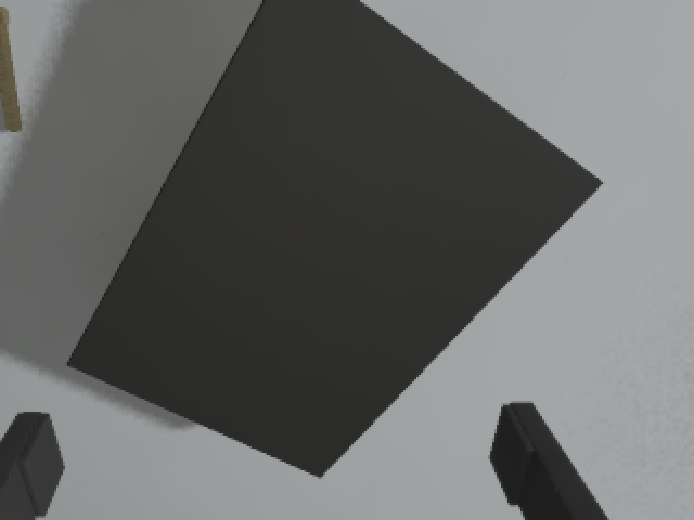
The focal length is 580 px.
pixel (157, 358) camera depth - 26 centimetres
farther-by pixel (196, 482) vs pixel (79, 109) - 12 centimetres
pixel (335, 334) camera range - 26 centimetres
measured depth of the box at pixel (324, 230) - 24 centimetres
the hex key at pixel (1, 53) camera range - 25 centimetres
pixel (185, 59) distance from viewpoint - 26 centimetres
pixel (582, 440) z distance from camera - 40 centimetres
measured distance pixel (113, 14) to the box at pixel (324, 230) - 13 centimetres
